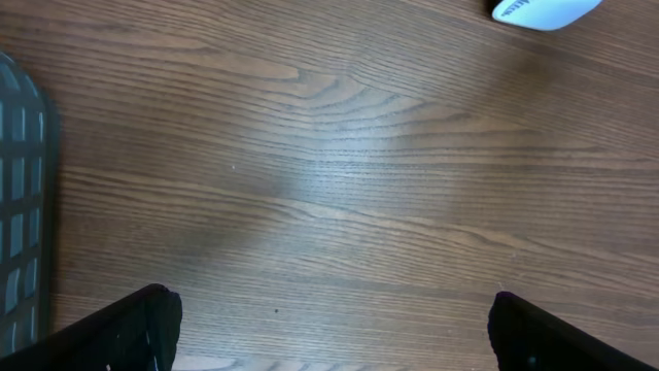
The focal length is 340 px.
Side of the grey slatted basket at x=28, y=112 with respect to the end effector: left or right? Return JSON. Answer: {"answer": "left"}
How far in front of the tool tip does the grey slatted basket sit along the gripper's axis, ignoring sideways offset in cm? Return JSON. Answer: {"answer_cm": 14.9}
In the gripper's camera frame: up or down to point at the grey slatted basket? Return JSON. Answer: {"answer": "up"}
